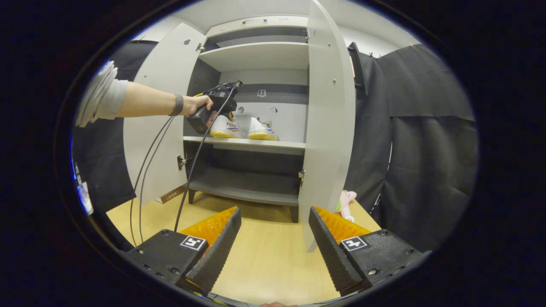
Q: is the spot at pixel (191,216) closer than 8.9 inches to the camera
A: no
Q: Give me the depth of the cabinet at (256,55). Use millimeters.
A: 457 millimeters from the camera.
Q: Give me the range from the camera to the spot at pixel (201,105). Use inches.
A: 11.5 inches from the camera.
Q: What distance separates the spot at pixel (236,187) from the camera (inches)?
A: Close to 19.1 inches.
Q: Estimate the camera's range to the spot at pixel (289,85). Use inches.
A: 24.2 inches from the camera.
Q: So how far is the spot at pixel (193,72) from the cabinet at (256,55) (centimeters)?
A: Approximately 29.4 centimeters.
